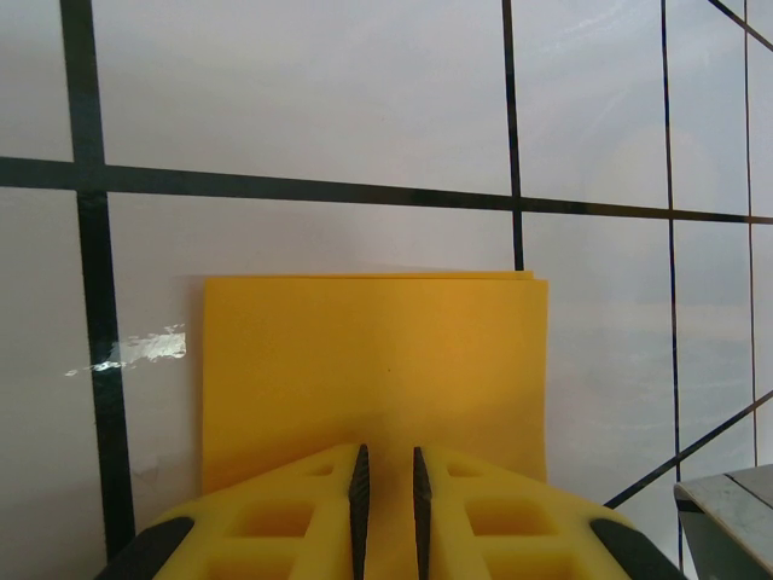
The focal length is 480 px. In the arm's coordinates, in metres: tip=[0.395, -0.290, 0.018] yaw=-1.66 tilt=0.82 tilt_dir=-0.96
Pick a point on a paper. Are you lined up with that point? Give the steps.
Paper: pixel (376, 364)
Going straight down, the gripper lands at: (376, 460)
Offset right in the image ≈ -0.001 m
Offset up in the image ≈ 0.020 m
Image right, in the arm's axes = (cos(yaw), sin(yaw)) = (cos(-1.66), sin(-1.66)) = (-0.089, -0.996)
Image up, in the arm's axes = (-sin(yaw), cos(yaw)) = (0.996, -0.089)
Move = offset right × image right + offset up × image up = -0.001 × (-0.089, -0.996) + 0.020 × (0.996, -0.089) = (0.020, -0.001) m
Target = tip + move = (0.395, -0.290) + (0.020, -0.001) = (0.415, -0.291) m
Length of the move = √(0.020² + (-0.001)²) = 0.02002 m
Lined up (within 0.02 m)? 0.02002 ≥ 0.02, so no
